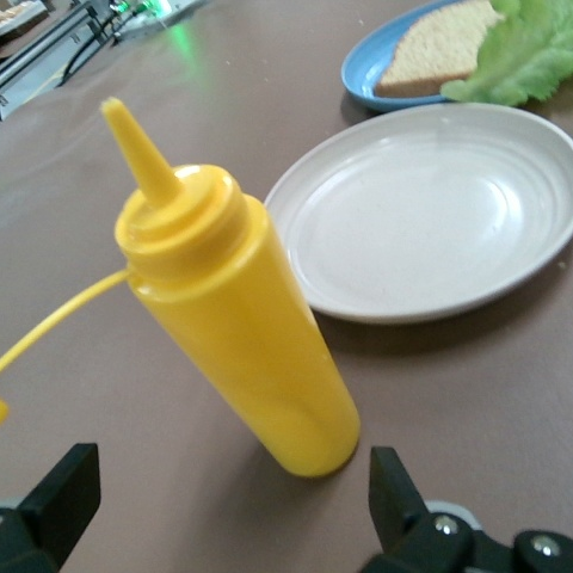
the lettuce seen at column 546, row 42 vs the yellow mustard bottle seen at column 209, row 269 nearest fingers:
The yellow mustard bottle.
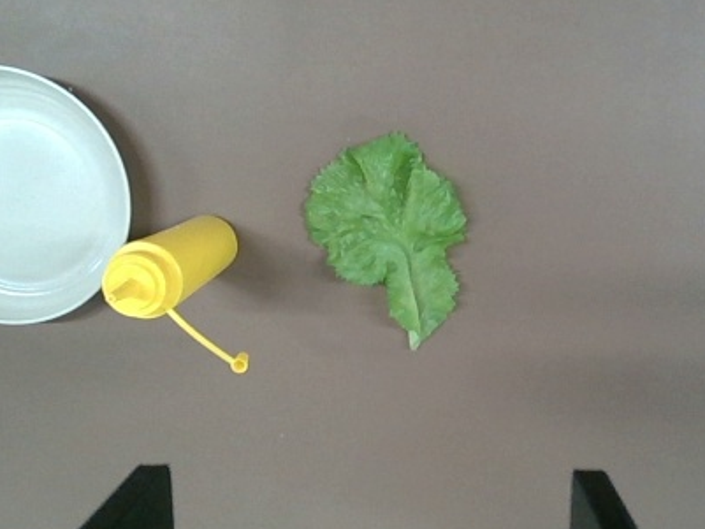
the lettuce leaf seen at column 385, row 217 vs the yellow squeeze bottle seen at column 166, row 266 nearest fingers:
The yellow squeeze bottle.
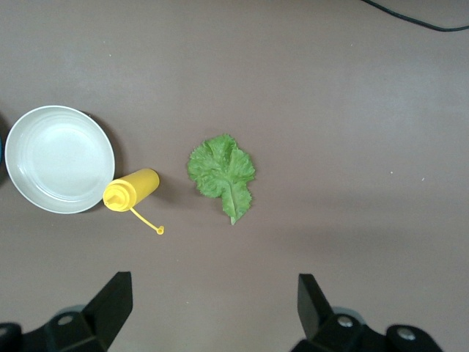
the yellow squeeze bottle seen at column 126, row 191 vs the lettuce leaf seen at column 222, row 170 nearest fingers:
The yellow squeeze bottle.
